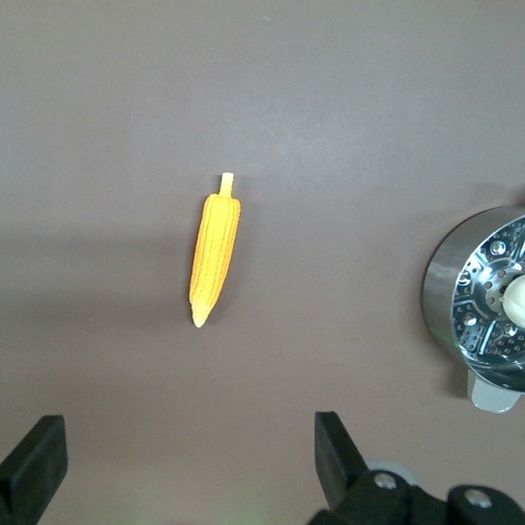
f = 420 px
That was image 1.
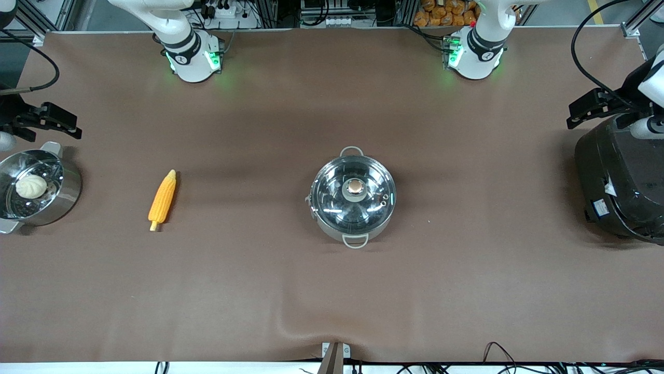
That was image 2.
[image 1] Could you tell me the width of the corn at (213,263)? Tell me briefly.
Around 2.0 in, I'd say.
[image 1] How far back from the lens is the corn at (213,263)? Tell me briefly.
Maybe 21.5 in.
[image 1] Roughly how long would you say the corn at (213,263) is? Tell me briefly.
Maybe 8.3 in.
